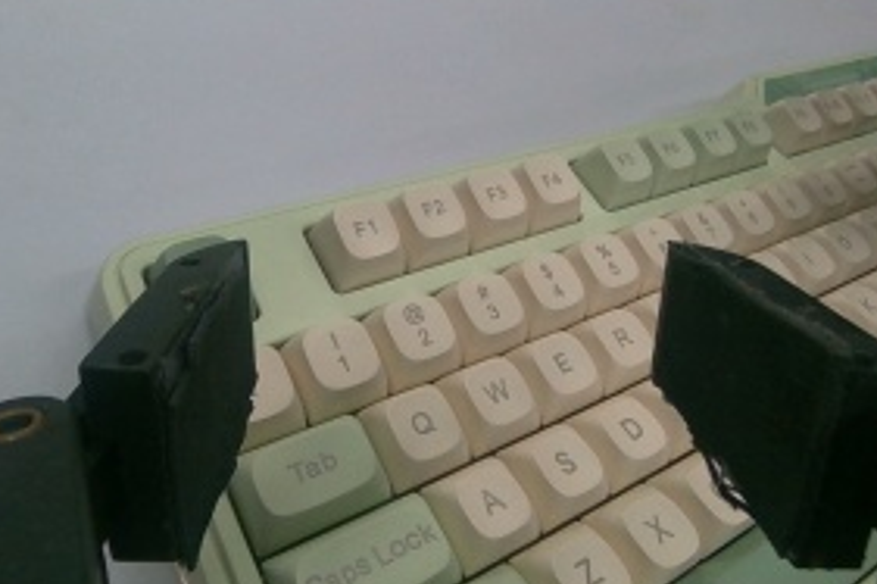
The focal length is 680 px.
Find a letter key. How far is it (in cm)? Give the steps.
Location: (475, 404)
Edge pixels: (476, 367), (510, 440)
Size in the image = sqrt((510 - 476)**2 + (440 - 367)**2) = 81 px
Physical size ~ 1.6 cm
Distance = focal length * physical size / size in the image = 680 * 1.6 / 81 = 13.4 cm
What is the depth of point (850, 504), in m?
0.068
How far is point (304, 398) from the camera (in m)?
0.131
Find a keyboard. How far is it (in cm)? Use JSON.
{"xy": [460, 210], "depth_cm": 16.4}
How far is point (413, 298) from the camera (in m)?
0.147
